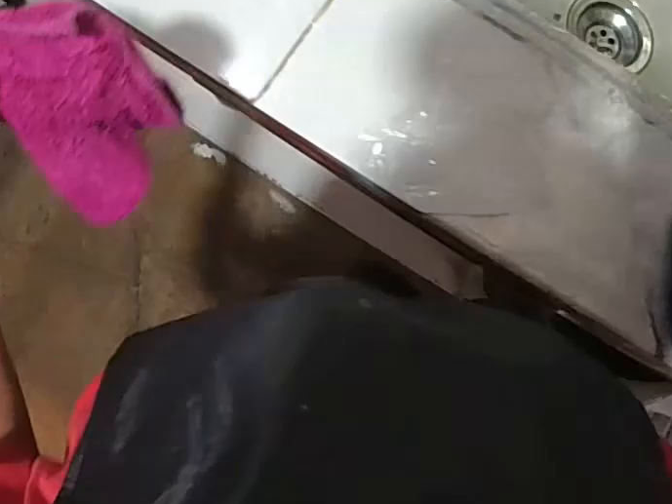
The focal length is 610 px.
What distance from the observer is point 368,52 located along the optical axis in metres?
0.399

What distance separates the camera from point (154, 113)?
0.895 feet

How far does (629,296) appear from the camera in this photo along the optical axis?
39.4 centimetres

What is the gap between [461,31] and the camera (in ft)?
1.297

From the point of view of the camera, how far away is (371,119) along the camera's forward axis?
1.300 ft

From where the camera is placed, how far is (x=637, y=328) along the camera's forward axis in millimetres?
393

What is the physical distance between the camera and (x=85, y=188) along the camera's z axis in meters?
0.274

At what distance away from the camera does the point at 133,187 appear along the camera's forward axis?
28.8cm

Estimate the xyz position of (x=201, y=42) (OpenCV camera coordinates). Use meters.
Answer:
(-0.098, -0.146, 0.404)

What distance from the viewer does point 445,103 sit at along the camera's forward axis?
1.290 ft
